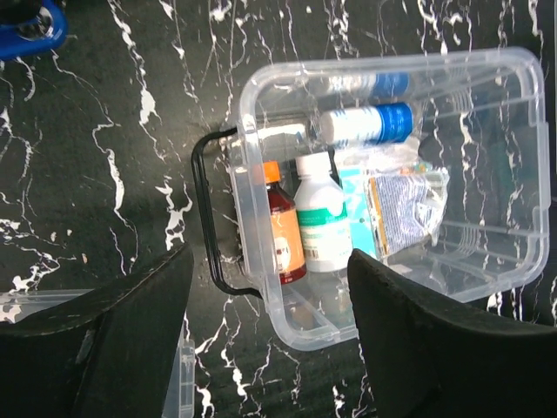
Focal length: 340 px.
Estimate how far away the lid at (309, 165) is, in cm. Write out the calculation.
Actual size ≈ 2.8 cm
Opposite edges: (297, 167), (330, 162)
Apparent size = sqrt((330 - 297)^2 + (167 - 162)^2) = 33 px
Distance = focal length * actual size / apparent size = 340 * 2.8 / 33 = 28.8 cm
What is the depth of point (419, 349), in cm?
7.5
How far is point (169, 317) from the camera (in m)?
0.117
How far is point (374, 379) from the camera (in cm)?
10.8
